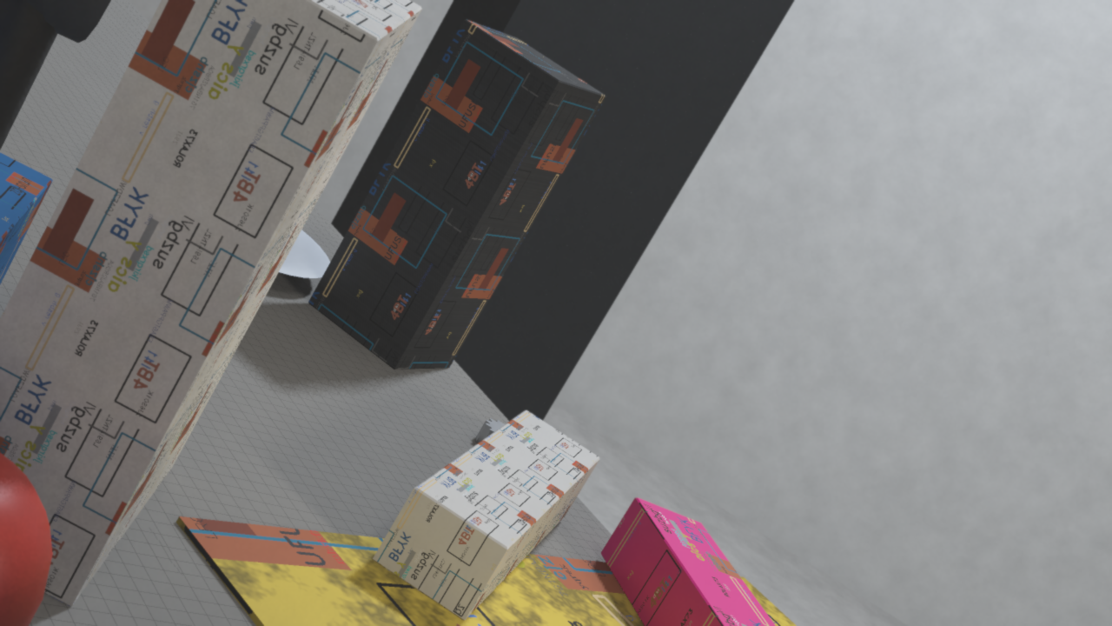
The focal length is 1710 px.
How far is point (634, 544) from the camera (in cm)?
88.2
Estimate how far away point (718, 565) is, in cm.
86.9
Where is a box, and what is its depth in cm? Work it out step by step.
Pixel: (455, 198)
Edge pixels: (367, 348), (538, 52)
Span in pixels = sqrt((538 - 367)^2 + (348 - 52)^2) = 342 px
True span: about 20.2 cm
Depth = focal length * true span / span in pixels = 1710 * 20.2 / 342 = 101.0 cm
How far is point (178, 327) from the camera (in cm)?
56.4
